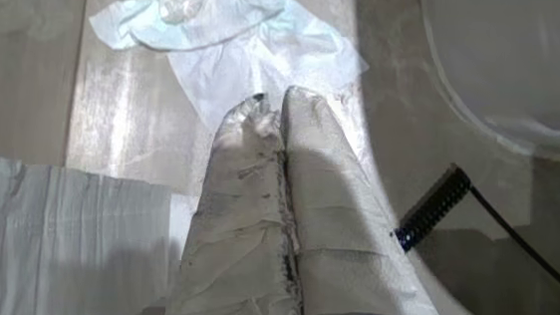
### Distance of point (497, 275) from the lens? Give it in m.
0.702 metres.

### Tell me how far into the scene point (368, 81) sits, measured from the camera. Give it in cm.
70.5 centimetres.

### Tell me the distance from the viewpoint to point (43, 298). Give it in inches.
11.2 inches.

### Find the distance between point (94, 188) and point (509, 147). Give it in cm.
49.5 centimetres.

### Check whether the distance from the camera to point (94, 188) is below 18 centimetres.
Nope.

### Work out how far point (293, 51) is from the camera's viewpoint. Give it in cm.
67.7 centimetres.

